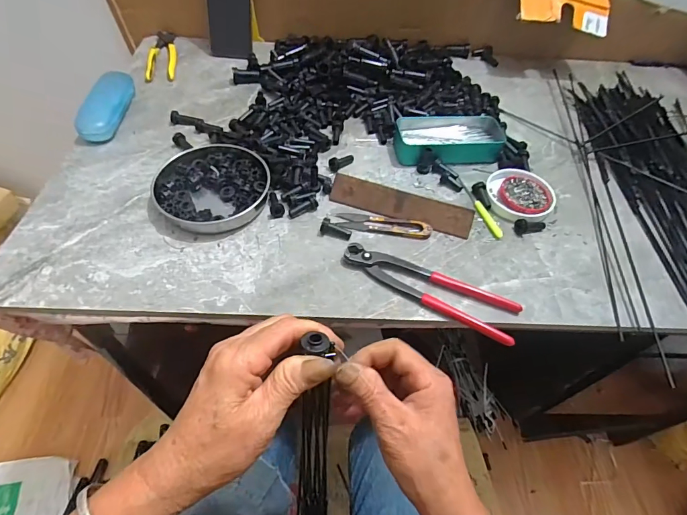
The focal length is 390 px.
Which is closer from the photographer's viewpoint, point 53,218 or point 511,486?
point 53,218

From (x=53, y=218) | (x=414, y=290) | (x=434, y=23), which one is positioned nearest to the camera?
(x=414, y=290)

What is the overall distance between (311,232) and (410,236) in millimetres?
123

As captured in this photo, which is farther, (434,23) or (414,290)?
(434,23)

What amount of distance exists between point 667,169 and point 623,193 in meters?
0.089

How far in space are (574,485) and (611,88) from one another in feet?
3.316

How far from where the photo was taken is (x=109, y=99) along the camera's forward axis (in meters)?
0.593

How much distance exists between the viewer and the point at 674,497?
1.128m

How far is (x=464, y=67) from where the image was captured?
79.2 cm

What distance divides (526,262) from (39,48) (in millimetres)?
1846

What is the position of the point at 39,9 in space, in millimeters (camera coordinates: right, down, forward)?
(-1101, -897, 1423)

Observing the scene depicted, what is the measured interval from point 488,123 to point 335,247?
13.25 inches

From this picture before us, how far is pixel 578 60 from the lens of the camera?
0.895 meters

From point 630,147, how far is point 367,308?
52.8 centimetres

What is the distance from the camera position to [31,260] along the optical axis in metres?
0.445

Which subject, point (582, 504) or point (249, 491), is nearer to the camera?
point (249, 491)

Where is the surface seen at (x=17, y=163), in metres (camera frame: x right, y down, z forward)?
(-1.272, -0.365, 1.536)

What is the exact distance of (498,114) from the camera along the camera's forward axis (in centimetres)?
66.8

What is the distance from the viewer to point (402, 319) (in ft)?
1.398

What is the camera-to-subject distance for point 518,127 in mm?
663

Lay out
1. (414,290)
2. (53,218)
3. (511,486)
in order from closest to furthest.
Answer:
1. (414,290)
2. (53,218)
3. (511,486)

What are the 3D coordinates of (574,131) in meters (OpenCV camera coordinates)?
(0.385, -0.209, 0.655)

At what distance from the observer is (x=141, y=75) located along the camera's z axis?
69.7cm
